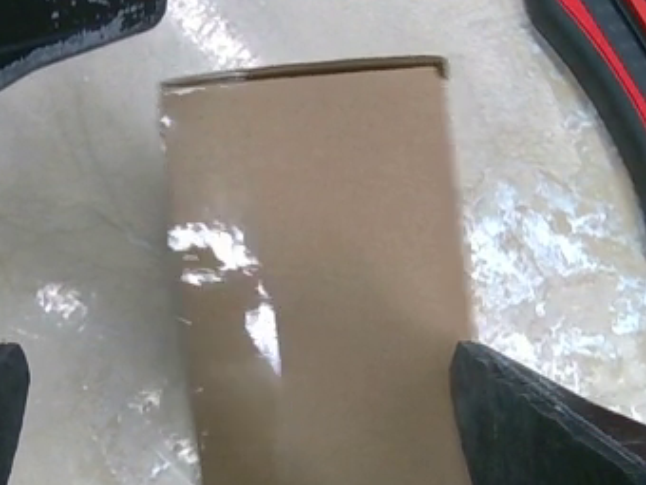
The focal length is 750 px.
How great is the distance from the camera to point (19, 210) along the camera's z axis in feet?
0.84

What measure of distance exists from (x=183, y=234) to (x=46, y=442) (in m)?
0.14

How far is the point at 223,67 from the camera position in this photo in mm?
263

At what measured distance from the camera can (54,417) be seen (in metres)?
0.25

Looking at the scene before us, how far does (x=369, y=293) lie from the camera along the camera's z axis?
0.15m

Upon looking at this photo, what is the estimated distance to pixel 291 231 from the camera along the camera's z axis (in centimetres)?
15.4

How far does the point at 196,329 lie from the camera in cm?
15.1

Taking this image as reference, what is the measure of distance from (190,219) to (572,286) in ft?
0.51

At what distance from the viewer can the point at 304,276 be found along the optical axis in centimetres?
15.4

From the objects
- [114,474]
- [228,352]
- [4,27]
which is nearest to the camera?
[4,27]

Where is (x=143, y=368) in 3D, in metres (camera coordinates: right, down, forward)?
(-0.062, 0.043, 0.253)

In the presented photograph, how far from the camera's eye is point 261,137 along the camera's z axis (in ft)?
0.51

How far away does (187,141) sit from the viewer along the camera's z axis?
0.15m

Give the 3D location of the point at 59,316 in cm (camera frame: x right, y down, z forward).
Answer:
(-9.2, 2.6, 25.3)

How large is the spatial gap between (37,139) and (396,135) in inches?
6.05

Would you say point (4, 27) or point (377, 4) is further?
point (377, 4)

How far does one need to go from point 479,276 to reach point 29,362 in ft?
0.52

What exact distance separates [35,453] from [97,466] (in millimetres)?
23

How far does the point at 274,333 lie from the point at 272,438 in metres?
0.02

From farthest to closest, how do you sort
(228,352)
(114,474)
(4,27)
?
(114,474) → (228,352) → (4,27)

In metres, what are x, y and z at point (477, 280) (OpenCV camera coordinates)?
(0.052, 0.013, 0.260)

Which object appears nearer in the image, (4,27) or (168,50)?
(4,27)

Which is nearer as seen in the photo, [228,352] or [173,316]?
[228,352]
